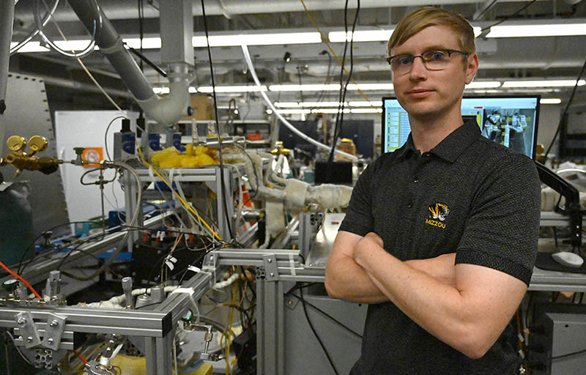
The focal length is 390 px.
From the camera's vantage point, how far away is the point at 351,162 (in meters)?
2.46

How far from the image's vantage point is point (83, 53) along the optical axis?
5.53ft

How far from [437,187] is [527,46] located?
211 inches

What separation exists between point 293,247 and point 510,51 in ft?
15.6

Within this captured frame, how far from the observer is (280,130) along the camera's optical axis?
5.68m

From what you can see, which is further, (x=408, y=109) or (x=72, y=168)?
(x=72, y=168)

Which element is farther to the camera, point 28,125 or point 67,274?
point 28,125

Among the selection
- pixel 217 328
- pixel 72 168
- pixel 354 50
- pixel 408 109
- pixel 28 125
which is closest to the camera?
pixel 408 109

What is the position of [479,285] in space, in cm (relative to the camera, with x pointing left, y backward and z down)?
(-35, -74, 19)

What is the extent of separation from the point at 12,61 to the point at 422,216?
6322 millimetres

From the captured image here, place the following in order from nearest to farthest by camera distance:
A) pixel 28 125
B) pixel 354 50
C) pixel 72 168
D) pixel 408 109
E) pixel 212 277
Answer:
pixel 408 109 → pixel 212 277 → pixel 28 125 → pixel 354 50 → pixel 72 168

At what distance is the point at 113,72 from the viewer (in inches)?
263

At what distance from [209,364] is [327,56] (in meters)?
4.24

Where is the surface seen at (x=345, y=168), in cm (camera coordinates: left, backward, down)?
(-31, -229, -11)

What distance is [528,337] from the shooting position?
1.80 meters

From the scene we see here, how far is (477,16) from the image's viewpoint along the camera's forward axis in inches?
140

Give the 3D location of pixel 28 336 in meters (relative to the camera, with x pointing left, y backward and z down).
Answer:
(0.70, -1.02, 0.39)

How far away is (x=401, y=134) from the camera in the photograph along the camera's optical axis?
1828mm

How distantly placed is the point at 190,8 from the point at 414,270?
1825 millimetres

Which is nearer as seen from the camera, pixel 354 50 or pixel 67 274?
pixel 67 274

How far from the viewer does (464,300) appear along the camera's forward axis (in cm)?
73

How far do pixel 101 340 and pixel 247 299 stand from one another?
81 centimetres

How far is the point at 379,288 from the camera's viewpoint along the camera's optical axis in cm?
87
